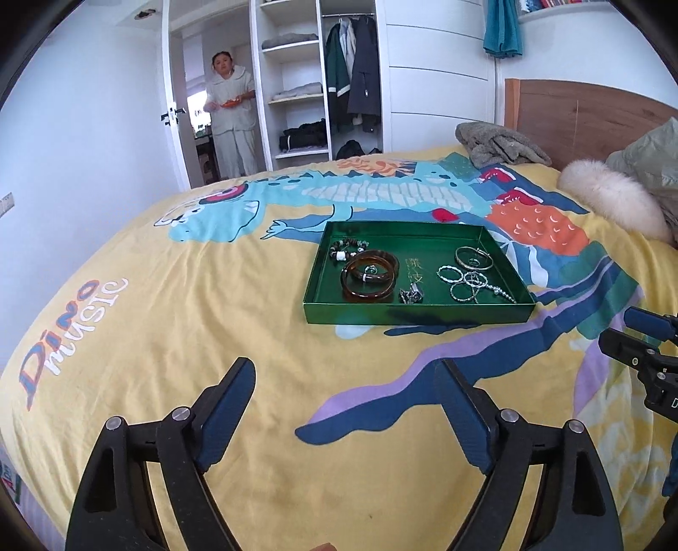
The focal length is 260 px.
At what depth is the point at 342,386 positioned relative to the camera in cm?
25.3

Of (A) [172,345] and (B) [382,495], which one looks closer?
(B) [382,495]

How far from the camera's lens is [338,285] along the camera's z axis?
14.79 inches

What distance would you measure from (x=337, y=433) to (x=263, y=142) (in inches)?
63.34

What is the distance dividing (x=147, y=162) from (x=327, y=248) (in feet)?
7.216

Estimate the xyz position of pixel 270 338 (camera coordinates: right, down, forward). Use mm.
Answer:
(-90, 61, 306)

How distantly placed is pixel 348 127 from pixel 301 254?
148.2 centimetres

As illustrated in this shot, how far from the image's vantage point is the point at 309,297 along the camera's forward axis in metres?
0.329

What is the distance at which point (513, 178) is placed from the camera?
60.5 centimetres

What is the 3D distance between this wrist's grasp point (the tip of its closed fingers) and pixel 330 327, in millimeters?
186

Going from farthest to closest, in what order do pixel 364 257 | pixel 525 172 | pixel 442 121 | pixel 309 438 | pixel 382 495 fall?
pixel 442 121
pixel 525 172
pixel 364 257
pixel 309 438
pixel 382 495

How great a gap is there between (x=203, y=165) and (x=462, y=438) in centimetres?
407.9

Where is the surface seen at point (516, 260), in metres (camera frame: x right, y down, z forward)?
(0.291, -0.048, 0.373)

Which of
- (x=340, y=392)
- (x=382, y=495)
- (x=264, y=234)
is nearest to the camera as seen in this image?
(x=382, y=495)

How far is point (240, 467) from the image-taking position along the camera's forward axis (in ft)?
0.613

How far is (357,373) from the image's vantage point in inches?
10.39

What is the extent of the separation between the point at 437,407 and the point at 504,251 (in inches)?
12.63

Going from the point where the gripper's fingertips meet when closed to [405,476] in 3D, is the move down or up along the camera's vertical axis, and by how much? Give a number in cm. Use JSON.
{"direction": "down", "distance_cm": 12.4}

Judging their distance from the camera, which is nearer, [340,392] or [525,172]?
[340,392]

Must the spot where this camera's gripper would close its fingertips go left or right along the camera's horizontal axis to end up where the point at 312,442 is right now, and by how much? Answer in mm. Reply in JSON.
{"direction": "left", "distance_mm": 30}

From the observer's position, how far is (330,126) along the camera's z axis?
1389 mm

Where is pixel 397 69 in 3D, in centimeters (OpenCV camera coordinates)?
(29.6, -124.8, 107.0)

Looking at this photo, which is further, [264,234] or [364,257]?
[264,234]

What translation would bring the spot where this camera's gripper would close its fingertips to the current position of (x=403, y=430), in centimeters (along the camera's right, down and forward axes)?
(5.3, 9.5, 7.9)

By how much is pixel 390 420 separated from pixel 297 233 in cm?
39.1

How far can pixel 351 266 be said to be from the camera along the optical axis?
1.285 ft

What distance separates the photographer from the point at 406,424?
0.214 m
